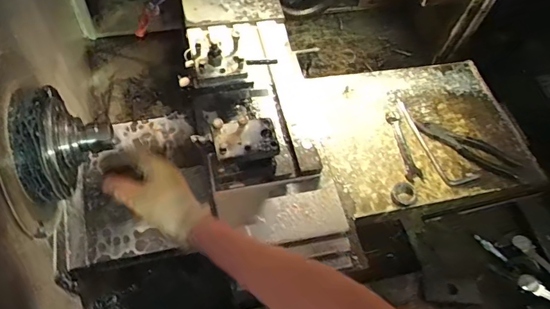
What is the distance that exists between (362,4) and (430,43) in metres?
0.228

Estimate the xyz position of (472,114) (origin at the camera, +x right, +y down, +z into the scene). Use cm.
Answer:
(40.5, -8.1, 87.4)

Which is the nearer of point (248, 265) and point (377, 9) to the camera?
point (248, 265)

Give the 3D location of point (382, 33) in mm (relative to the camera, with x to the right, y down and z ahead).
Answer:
(333, -372, 1313)

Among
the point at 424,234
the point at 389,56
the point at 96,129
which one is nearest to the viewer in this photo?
the point at 96,129

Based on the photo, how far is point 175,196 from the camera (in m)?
0.494

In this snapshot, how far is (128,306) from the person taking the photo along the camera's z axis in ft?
2.799

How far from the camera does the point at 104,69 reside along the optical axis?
1182 millimetres

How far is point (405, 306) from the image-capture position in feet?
3.107

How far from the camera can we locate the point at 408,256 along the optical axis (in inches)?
38.98

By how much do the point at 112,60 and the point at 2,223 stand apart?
2.657ft

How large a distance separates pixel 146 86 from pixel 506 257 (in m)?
0.960

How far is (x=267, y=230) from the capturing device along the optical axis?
67.2cm

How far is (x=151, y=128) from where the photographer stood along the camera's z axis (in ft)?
2.756

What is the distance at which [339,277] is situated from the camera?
46.6 centimetres

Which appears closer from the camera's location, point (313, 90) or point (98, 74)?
point (313, 90)

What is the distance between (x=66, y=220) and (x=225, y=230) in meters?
0.365

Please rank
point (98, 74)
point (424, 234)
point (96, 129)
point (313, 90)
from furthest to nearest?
point (98, 74) → point (424, 234) → point (313, 90) → point (96, 129)

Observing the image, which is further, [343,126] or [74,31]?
[74,31]

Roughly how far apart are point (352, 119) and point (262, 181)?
25.9 centimetres

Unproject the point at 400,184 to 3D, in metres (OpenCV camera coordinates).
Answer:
(0.232, 0.056, 0.788)

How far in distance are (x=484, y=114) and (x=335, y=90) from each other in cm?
30.6

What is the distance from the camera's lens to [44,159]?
55.8 cm
